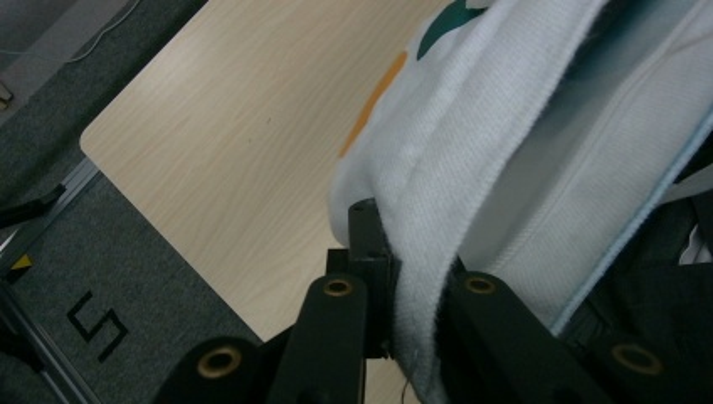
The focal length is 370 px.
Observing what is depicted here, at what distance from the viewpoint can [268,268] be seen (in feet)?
1.329

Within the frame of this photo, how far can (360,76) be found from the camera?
0.450 metres

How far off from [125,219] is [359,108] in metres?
0.985

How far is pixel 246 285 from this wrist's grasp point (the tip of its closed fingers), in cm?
33.0

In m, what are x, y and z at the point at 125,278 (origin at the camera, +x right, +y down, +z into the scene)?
(-0.670, 0.225, 1.055)

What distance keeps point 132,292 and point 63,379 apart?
0.951 ft

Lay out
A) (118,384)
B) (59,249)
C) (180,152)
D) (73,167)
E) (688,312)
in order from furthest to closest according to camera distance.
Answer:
(73,167), (59,249), (118,384), (180,152), (688,312)

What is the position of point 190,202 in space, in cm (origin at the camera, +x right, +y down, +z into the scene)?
(-19.7, 0.2, 43.7)

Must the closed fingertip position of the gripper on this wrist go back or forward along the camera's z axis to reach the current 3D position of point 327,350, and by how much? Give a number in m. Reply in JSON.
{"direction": "back", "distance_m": 0.057}

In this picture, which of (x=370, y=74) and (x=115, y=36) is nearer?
(x=370, y=74)

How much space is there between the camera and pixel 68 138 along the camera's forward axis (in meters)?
1.289

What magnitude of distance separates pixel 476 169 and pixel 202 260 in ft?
1.322

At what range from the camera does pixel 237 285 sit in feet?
1.327

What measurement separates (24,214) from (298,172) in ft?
3.767

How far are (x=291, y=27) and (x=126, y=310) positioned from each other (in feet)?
3.139

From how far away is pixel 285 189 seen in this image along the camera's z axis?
42.6 centimetres

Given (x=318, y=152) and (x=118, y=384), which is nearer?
(x=318, y=152)

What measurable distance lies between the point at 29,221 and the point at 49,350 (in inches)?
15.74

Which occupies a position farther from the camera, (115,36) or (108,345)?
(115,36)

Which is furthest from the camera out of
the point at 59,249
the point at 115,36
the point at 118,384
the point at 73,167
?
the point at 115,36

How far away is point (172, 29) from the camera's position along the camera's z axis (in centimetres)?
135.0

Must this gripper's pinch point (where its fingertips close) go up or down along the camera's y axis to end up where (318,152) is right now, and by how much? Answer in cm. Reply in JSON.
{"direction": "up", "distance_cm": 6.5}

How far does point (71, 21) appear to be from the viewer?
143.5 cm

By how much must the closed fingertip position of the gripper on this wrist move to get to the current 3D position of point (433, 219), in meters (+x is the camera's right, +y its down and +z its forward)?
(0.006, -0.003, -0.034)

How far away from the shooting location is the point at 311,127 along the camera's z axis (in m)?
0.442

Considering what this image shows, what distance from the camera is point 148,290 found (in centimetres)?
103.7

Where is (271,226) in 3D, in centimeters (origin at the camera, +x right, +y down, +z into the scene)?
(-9.5, 2.9, 41.7)
